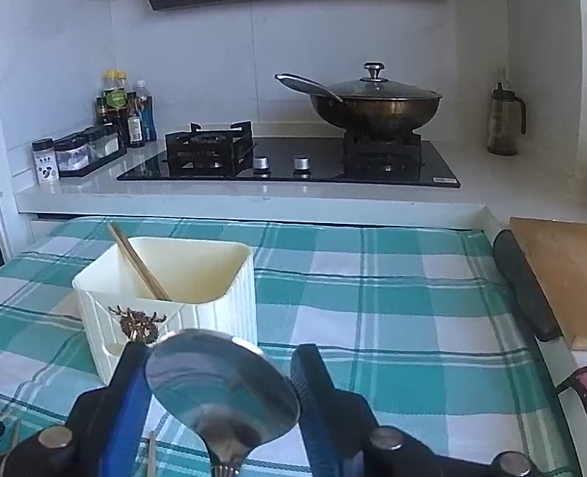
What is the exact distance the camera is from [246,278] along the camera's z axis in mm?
425

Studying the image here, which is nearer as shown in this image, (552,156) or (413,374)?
(413,374)

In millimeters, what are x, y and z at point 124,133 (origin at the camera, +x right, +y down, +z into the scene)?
(-505, -321, 1241)

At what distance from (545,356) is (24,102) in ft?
3.770

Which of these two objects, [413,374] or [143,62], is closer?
[413,374]

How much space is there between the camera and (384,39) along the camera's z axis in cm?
117.2

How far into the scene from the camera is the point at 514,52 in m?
1.063

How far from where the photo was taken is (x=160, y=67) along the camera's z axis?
129.7 centimetres

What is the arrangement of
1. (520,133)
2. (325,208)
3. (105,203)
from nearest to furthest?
(325,208), (105,203), (520,133)

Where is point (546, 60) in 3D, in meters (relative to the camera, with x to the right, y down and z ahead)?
(0.613, -0.405, 0.856)

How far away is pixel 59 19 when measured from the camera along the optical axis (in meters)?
0.982

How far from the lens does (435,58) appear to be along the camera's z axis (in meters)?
1.166

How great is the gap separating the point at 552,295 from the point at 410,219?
14.17 inches

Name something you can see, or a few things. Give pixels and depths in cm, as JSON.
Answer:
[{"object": "lidded wok", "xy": [374, 97], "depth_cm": 86.9}, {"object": "stove", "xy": [288, 163], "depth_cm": 98.7}, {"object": "spoon", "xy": [222, 407], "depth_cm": 10.3}]

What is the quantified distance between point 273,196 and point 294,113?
0.581 metres

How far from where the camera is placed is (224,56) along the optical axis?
126.0 centimetres

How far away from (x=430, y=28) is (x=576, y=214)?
723 millimetres

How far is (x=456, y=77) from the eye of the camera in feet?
3.856
